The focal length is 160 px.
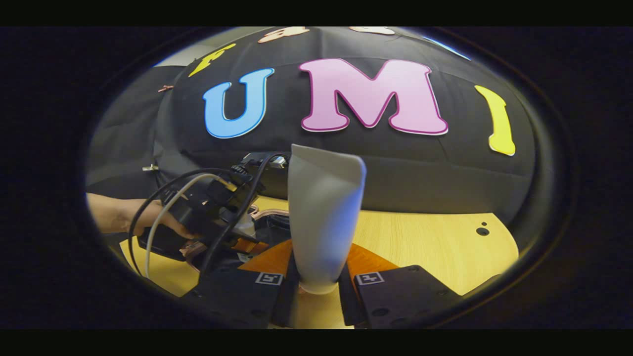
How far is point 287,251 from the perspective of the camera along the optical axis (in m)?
0.111

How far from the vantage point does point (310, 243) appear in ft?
0.250

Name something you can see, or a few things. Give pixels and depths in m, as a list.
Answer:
- upright white tube [324, 217]: 0.069 m
- table [425, 243]: 0.317 m

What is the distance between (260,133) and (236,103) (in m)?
0.163

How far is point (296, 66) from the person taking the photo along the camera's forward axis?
337mm

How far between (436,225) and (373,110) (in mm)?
434

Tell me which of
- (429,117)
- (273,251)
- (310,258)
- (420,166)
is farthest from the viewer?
(420,166)

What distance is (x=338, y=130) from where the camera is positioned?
38.7 cm

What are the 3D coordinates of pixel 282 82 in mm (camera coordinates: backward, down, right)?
(-367, -333, -103)

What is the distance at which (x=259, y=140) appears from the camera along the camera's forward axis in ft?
1.512

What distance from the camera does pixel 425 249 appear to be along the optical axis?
0.970ft

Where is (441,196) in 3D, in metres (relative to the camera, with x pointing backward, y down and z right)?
(-0.383, 0.050, 0.392)

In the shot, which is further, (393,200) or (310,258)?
(393,200)

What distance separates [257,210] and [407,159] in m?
0.480

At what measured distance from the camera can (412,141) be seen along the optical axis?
0.340 metres

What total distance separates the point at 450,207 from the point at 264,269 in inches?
22.91

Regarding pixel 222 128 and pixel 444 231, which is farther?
pixel 222 128

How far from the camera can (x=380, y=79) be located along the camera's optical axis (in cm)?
29.6
